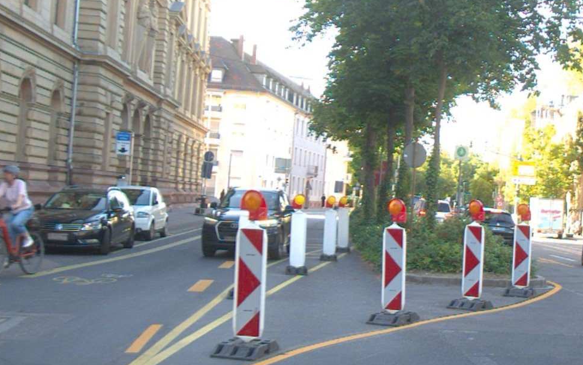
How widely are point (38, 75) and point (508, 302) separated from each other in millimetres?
21317

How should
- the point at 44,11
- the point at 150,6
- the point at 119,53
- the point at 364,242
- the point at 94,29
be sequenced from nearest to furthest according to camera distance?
1. the point at 364,242
2. the point at 44,11
3. the point at 94,29
4. the point at 119,53
5. the point at 150,6

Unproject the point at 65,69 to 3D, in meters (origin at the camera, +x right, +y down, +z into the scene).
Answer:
(-7.93, -3.76, 35.00)

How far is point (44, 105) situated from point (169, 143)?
20.5 m

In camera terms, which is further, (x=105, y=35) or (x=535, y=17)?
(x=105, y=35)

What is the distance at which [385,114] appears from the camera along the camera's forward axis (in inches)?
1323

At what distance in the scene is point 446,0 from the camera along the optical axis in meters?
18.9

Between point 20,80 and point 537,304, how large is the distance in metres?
20.1

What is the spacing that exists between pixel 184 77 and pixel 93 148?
28316 millimetres

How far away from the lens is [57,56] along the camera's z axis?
3398cm

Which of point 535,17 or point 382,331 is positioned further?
point 535,17

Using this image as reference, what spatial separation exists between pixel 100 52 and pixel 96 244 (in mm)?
16035

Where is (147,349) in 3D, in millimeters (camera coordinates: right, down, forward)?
(-1356, 1510, 9349)

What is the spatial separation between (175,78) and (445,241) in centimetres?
4256

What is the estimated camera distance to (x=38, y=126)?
3225 cm

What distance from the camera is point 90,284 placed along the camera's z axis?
15.4 metres

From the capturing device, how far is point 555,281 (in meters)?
19.0

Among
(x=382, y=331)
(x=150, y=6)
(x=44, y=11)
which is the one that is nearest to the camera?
(x=382, y=331)

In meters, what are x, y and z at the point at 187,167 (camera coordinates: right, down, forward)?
(-7.08, -1.00, 67.40)

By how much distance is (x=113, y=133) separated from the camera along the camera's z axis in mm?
39012

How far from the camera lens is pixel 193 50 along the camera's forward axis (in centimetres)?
6414

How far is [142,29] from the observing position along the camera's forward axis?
43866mm

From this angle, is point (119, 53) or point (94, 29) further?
point (119, 53)
